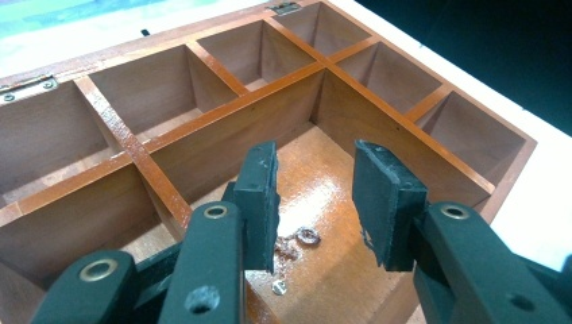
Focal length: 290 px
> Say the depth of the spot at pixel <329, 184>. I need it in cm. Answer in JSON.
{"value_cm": 19.6}
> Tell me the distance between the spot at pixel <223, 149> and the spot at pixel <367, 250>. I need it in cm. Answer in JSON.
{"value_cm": 10.2}
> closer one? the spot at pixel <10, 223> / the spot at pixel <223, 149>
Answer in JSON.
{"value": "spot at pixel <10, 223>"}
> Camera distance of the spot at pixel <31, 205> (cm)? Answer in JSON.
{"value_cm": 10.8}
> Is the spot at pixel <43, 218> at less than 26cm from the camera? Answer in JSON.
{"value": true}
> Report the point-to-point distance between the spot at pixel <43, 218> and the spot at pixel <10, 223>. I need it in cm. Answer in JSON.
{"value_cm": 1.0}
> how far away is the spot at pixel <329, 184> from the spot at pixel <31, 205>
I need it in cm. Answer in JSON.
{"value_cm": 15.2}
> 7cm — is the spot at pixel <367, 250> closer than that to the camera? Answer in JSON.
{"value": false}
